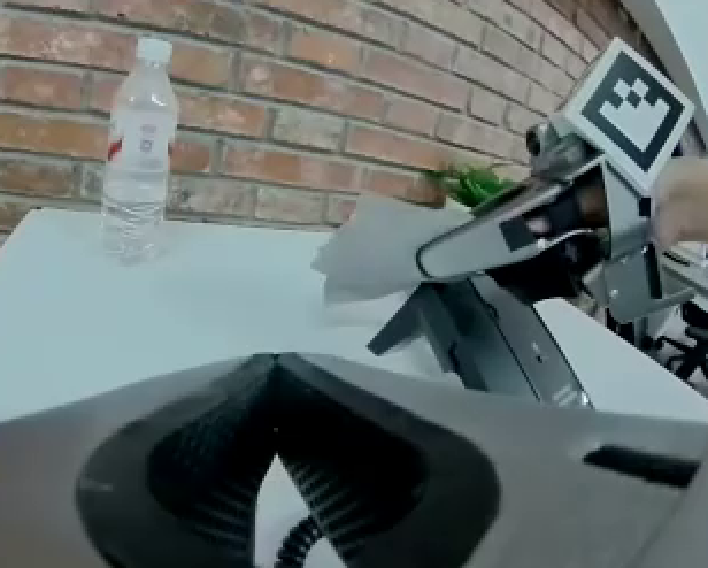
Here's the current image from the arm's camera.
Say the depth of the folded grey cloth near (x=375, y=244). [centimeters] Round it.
26

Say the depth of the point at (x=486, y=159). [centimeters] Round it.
68

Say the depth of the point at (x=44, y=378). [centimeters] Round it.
18

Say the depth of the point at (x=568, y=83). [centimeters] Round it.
72

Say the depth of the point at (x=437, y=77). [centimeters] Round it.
52

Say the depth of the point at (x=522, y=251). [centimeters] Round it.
21

